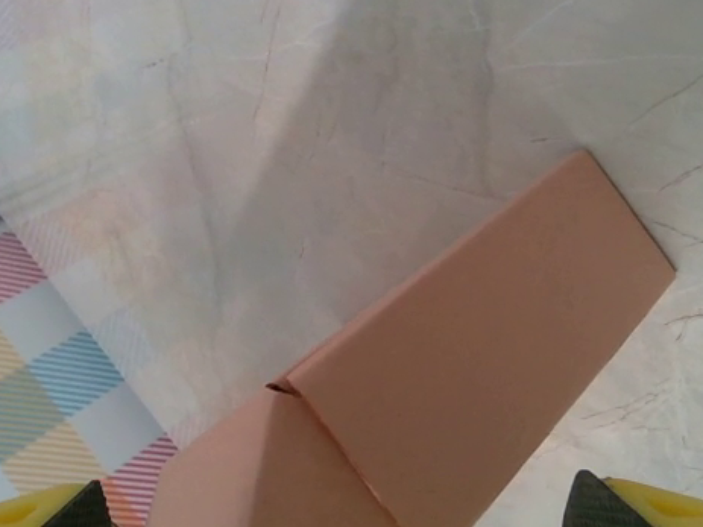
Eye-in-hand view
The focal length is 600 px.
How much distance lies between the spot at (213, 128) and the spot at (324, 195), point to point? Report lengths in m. 0.070 m
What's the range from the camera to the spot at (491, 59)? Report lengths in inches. 6.3 in
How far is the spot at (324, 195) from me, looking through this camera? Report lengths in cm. 24.0 cm
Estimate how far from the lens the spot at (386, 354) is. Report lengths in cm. 11.2 cm
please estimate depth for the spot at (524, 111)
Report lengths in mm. 160 mm
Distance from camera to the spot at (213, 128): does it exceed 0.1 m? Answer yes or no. Yes
